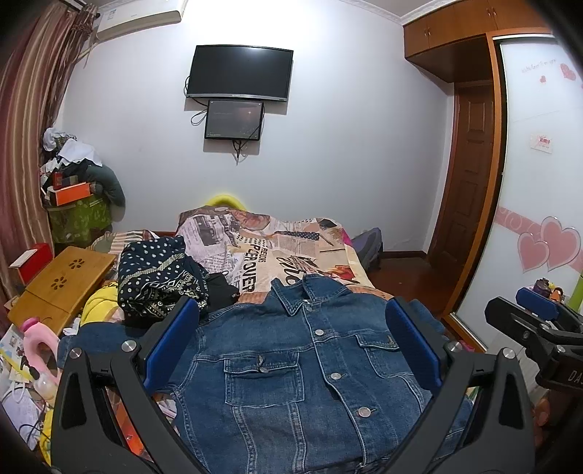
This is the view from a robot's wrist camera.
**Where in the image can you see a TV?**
(239, 71)

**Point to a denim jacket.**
(299, 365)

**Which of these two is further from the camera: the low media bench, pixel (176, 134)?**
No low media bench in this image

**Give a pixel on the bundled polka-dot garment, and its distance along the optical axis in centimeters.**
(157, 277), 41.8 cm

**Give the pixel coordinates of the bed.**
(292, 248)

